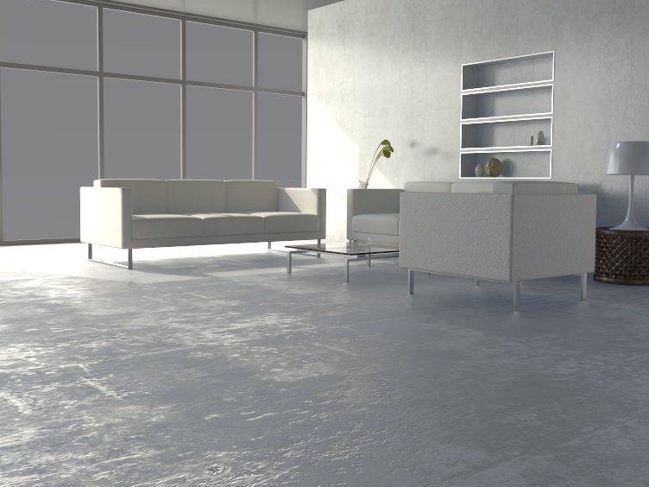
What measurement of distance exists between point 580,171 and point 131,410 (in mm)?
4472

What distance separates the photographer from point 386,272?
18.1 feet

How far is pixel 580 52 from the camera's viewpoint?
225 inches

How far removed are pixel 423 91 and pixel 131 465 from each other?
572 centimetres

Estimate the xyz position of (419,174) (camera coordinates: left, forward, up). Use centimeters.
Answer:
(-87, 706, 63)

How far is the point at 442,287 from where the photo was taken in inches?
188

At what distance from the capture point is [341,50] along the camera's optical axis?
25.7ft

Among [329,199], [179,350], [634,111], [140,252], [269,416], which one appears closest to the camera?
[269,416]

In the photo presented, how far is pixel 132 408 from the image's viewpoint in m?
2.17

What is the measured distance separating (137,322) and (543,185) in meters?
2.18

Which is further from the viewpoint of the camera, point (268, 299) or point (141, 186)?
point (141, 186)

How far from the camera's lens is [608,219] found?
18.3ft

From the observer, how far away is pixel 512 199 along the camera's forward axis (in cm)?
379

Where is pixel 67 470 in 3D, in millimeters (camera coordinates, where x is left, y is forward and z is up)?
(571, 1712, -504)

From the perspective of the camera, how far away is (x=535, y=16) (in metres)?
6.00

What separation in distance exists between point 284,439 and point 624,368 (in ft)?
4.57

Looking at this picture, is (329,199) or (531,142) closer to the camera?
(531,142)

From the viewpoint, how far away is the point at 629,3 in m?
5.38

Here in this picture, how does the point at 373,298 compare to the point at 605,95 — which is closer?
the point at 373,298

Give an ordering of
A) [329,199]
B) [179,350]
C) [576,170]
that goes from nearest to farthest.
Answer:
1. [179,350]
2. [576,170]
3. [329,199]

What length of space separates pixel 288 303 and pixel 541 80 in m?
3.35

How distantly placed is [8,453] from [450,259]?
8.99 ft

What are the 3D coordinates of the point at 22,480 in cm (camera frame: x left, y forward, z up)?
(65, 165, -51)
